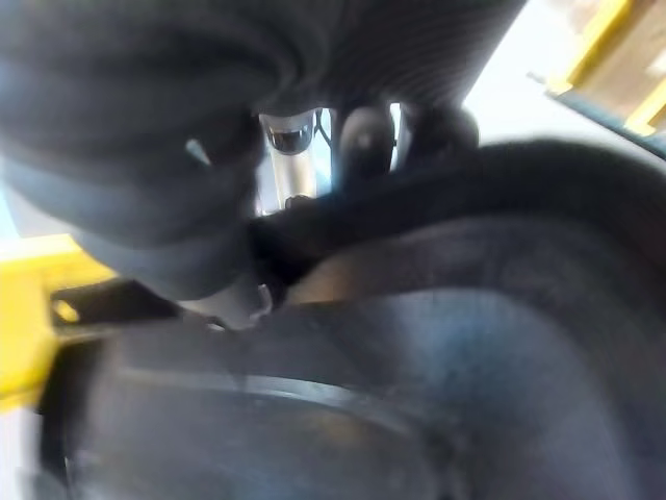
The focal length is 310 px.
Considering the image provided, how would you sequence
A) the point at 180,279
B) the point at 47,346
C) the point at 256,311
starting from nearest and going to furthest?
the point at 180,279
the point at 256,311
the point at 47,346

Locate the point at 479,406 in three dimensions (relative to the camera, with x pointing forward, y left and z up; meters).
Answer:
(0.090, -0.044, -0.042)

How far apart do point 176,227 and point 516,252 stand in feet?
0.27

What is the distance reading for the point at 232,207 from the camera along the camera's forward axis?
0.07 metres

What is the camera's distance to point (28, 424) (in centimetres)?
15.4

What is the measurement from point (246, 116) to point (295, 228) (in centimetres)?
3.9

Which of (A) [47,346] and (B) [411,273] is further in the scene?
(A) [47,346]

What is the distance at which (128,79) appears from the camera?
0.131 ft

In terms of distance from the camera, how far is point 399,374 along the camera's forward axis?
0.10 metres

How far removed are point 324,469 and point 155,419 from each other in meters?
0.07

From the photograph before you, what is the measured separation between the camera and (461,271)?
88 millimetres

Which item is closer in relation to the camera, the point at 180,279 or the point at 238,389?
the point at 180,279

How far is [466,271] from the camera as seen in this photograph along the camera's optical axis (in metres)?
0.09

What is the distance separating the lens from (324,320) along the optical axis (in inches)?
4.12

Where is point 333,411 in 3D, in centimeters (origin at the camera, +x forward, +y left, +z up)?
(10.0, -0.3, -4.8)

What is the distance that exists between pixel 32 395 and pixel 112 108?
0.23 m

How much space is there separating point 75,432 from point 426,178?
7.04 inches

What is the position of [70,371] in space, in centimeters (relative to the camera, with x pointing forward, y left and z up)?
(15.2, 12.3, -5.3)

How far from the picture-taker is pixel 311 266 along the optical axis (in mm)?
96

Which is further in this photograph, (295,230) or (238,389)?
(238,389)

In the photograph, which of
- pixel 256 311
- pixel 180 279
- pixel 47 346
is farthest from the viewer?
pixel 47 346

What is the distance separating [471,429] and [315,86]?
96 mm

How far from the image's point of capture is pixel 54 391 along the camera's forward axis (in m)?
0.15
